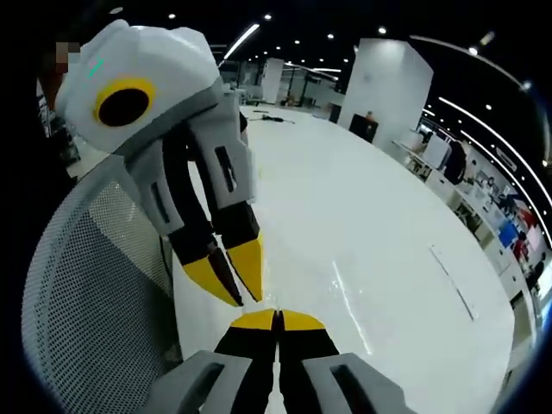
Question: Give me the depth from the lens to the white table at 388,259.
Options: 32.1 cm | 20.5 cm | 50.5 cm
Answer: 32.1 cm

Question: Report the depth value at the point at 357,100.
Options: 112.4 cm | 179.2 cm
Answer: 179.2 cm

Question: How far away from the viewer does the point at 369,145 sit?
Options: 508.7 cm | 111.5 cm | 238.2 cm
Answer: 111.5 cm

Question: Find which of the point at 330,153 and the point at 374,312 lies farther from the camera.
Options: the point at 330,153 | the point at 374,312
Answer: the point at 330,153

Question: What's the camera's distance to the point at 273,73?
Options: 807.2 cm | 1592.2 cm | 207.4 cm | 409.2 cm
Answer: 409.2 cm

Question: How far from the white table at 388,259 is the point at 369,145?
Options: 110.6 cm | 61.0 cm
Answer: 110.6 cm

